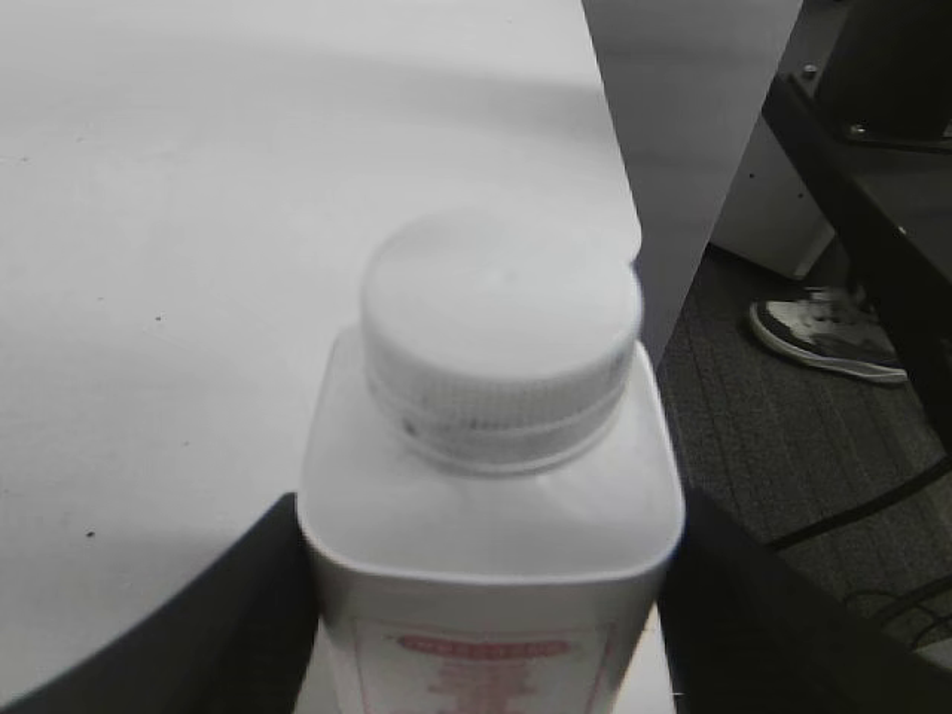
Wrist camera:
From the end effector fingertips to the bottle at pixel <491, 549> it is 0.023 meters.
